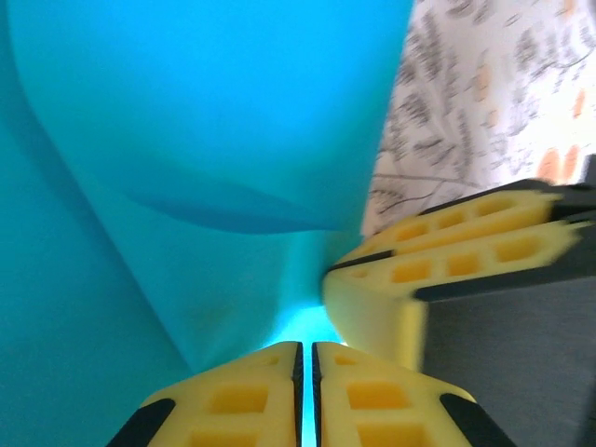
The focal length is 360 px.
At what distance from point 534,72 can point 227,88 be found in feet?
0.546

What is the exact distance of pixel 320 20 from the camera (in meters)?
0.091

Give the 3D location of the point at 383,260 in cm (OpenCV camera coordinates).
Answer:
(2.3, 1.0, 10.0)

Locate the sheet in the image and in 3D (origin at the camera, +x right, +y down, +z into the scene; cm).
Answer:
(205, 112), at (-2.0, -2.4, 7.7)

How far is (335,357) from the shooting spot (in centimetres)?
8.0

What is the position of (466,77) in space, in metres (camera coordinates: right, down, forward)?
(0.063, -0.056, 0.138)

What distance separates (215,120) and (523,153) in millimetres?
173

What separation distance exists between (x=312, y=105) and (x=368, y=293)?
5.0 centimetres

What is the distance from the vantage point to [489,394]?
77 mm

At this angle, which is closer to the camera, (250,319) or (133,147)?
(133,147)

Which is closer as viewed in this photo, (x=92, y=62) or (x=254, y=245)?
(x=92, y=62)

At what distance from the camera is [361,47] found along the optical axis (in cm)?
10.1

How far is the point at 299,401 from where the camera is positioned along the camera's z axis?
0.070 meters

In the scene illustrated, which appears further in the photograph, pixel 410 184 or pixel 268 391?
pixel 410 184

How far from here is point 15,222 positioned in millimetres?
61

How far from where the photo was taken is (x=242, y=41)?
0.259ft

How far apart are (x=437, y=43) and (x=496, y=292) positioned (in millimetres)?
93

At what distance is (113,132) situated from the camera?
0.067 m
